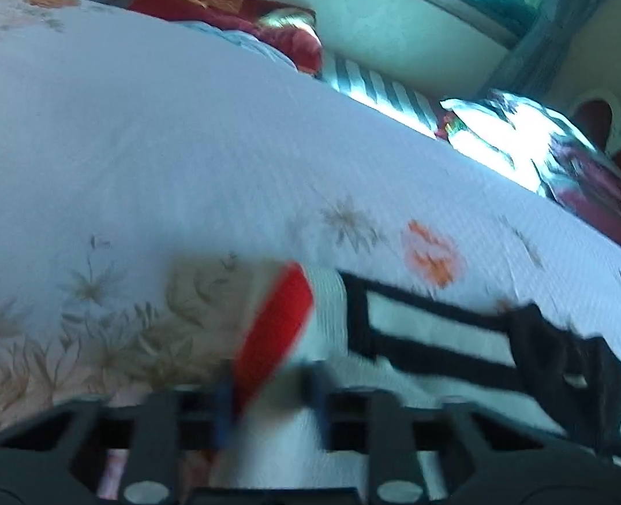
Input: Give me the depth of the floral bedsheet at (111, 164). No need to be exact.
Output: Roughly 8 inches
Input: Tell me how far into the scene the striped knit sweater at (428, 337) sits, measured from the camera. No need to be exact.
Output: Roughly 8 inches
Input: Where along the depth axis is the surface at (150, 383), counting from the camera? No need to be exact.
Output: Roughly 6 inches
Input: Find the distance between the surface at (566, 99) and the camera. No need to be exact.
Output: Roughly 65 inches
Input: The surface at (279, 211): less than 22 inches from camera? True or false?
Output: True
Input: Not the pixel distance, the real one: how far is the surface at (279, 211) from the striped knit sweater at (428, 337)? No need to be exact.
Output: Roughly 4 inches
Input: If you measured straight from the surface at (150, 383) to the floral bedsheet at (111, 164) with a ruler, what would you get? No need to be exact.
Output: Roughly 5 inches
Input: What depth would a depth sensor at the camera report for the surface at (404, 304)? No need to be exact.
Output: Roughly 9 inches
